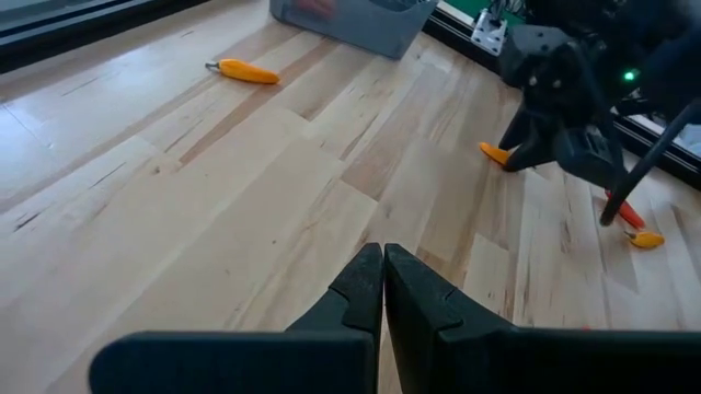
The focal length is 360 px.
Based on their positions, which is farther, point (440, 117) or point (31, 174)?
point (440, 117)

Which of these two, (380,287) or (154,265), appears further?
(154,265)

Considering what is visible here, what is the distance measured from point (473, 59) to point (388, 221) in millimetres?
384

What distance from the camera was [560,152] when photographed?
0.896 ft

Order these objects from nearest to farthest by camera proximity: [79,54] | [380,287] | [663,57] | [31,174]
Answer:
[380,287] < [31,174] < [663,57] < [79,54]

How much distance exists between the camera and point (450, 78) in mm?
484

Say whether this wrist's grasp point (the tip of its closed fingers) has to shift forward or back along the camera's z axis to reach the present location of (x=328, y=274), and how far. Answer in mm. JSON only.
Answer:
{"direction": "forward", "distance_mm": 129}

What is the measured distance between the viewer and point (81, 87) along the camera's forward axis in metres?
0.261

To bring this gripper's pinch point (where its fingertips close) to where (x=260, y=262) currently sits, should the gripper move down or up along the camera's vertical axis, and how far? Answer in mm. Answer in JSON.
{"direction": "down", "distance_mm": 21}

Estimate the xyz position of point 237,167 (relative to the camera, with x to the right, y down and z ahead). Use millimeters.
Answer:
(-87, -24, 267)

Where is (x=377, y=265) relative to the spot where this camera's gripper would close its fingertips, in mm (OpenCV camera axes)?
(-4, -3, -23)

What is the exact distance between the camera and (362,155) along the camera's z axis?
323 millimetres

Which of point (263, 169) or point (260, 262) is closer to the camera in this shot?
point (260, 262)

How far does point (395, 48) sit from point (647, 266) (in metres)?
0.374

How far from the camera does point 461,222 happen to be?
31.5 centimetres

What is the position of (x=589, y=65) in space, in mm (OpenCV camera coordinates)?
(184, -105, 273)

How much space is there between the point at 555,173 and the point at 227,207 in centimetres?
37.9

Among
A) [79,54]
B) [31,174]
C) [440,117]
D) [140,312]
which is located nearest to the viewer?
[140,312]

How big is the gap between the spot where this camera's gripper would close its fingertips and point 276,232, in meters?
0.149

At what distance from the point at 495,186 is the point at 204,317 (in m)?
0.296

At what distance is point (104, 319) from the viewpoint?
179mm

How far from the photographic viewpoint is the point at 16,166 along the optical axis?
210 mm

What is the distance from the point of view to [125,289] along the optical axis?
0.190m

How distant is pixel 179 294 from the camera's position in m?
0.198

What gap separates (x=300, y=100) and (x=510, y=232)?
0.771 ft

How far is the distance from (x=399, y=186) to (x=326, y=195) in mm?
71

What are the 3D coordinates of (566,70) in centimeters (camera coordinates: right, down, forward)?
(16.6, -10.0, 27.2)
